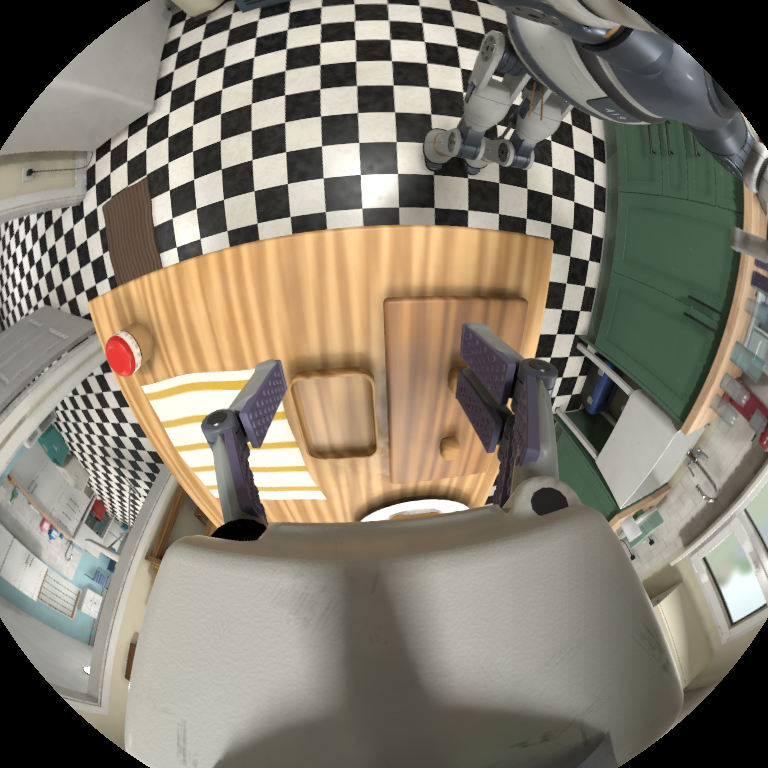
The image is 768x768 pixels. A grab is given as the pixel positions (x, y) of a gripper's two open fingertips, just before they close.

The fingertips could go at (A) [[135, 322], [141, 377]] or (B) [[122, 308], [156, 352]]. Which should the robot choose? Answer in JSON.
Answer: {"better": "A", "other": "slips"}

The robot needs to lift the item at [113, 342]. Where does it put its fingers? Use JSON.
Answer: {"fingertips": [[117, 324], [144, 372]]}

